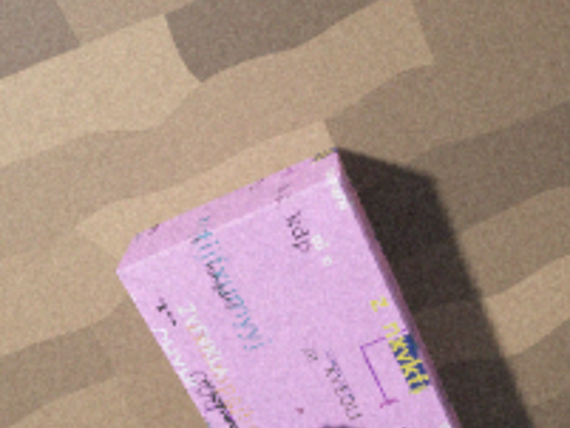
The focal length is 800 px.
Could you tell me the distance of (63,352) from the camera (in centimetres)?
18.8

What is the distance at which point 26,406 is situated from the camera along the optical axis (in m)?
0.19

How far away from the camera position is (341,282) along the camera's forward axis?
0.16m

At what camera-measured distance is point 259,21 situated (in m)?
0.16

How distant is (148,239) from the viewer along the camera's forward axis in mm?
169

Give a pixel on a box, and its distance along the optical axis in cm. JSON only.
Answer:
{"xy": [307, 355], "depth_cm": 16.3}

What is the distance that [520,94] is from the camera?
0.546 ft

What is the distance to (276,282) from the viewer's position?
15.8 centimetres

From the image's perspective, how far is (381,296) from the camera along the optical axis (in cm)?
15.8
